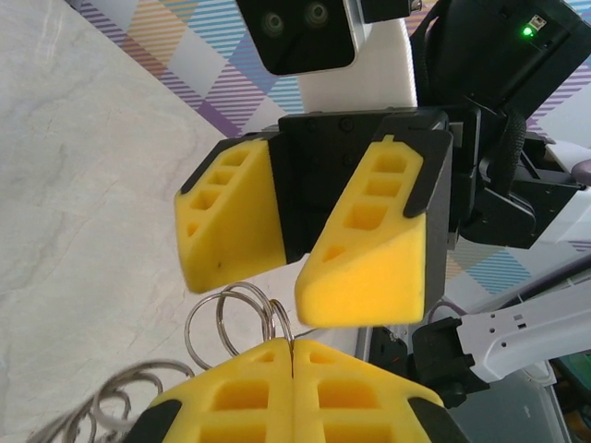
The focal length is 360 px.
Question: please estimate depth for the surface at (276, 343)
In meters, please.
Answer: 0.086 m

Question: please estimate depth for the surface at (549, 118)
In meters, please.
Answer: 0.546 m

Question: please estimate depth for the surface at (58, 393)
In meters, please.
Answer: 0.284 m

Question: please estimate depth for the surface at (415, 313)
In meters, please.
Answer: 0.099 m

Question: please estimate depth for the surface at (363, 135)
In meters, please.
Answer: 0.145 m

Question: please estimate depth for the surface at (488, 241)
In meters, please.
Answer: 0.226 m

